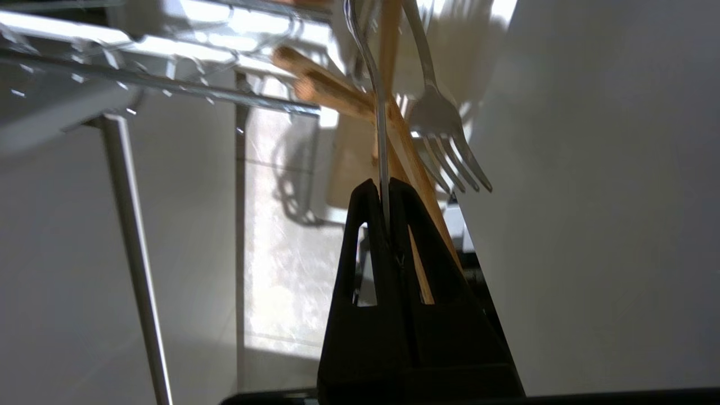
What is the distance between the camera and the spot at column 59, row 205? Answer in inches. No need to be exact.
13 inches
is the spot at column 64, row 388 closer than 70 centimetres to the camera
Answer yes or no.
Yes
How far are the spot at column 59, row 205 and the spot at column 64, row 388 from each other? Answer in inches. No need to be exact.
8 inches
